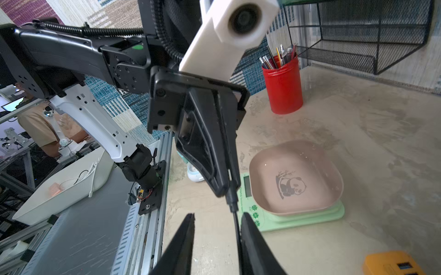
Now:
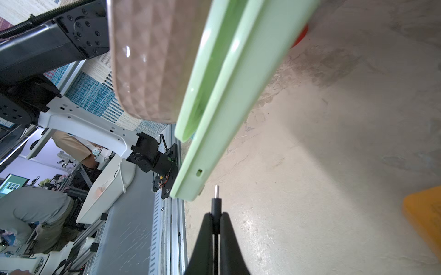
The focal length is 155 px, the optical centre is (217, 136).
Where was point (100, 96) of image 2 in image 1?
[103, 92]
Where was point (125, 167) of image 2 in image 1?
[100, 169]
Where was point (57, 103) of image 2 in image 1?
[76, 91]
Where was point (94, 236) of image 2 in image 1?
[28, 241]
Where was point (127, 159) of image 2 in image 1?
[118, 164]
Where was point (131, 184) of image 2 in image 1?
[100, 189]
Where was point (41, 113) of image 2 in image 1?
[56, 96]
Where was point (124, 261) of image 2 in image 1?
out of view
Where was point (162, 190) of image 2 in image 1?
[141, 205]
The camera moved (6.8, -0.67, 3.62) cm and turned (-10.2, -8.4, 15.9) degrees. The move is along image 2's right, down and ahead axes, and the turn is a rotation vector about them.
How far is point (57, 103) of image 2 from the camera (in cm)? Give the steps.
Match in image 1: (76, 91)
Lens distortion: small
Without the rotation = (76, 91) rotated by (10.2, 8.4, -15.9) degrees = (98, 103)
Disparity in x = 98 - 57 = 41 px
Pixels from centre = 98 - 217 = -119 px
Depth = (focal length * move right - pixels from centre * move ahead) / disparity = (155 * 6.8 - (-119) * 3.62) / 41 = (1054 - (-430.78)) / 41 = 1484.78 / 41 = 36.2 cm
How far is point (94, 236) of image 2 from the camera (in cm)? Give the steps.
Match in image 1: (28, 241)
Lens distortion: small, but non-square pixels can throw off triangulation
Depth by eye ~ 75.0 cm
